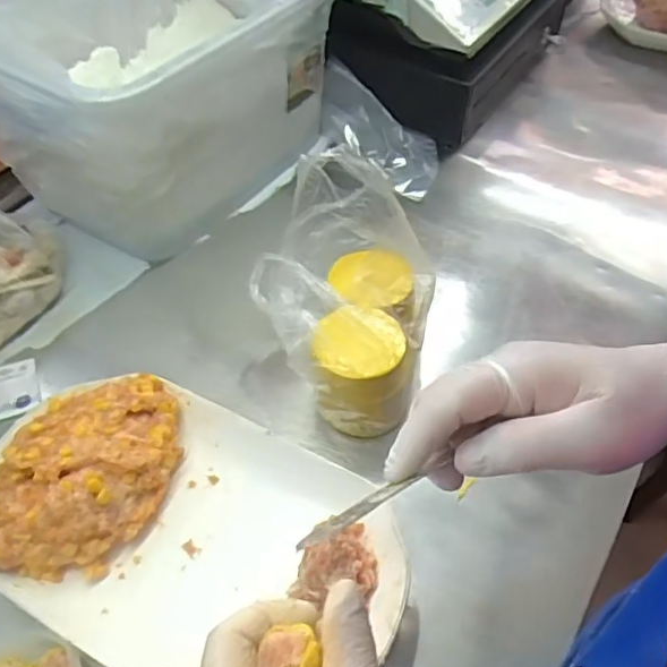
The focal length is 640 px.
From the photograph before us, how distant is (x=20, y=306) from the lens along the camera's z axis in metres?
0.601

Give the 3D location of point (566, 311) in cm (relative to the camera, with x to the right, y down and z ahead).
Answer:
(23.9, -2.1, 64.5)

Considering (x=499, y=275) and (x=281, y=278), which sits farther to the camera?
(x=499, y=275)

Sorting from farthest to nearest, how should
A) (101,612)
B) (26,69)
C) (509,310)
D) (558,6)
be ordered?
(558,6), (509,310), (26,69), (101,612)

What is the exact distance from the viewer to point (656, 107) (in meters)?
0.980

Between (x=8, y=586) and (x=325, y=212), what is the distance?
0.366 m

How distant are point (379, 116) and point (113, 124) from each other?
361mm

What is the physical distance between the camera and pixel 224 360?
612 millimetres

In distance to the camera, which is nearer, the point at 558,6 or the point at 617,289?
the point at 617,289

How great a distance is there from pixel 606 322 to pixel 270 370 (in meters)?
0.342

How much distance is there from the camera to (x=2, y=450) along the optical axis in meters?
0.485

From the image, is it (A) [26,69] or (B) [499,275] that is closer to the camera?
(A) [26,69]

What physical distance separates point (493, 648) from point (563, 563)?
8.1 cm

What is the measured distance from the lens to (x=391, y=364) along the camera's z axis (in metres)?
0.497

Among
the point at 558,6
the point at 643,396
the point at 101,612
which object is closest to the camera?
the point at 643,396

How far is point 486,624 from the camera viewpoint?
1.466ft

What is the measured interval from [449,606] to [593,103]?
2.663ft

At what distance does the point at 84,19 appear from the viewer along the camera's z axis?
73.1 cm

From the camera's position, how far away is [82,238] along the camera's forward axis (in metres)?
0.688

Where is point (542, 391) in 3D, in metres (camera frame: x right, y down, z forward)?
(0.086, 0.024, 0.257)

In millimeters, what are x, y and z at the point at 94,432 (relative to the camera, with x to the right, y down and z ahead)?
(-176, 74, 477)

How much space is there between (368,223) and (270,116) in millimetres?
214

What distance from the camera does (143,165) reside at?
22.86 inches
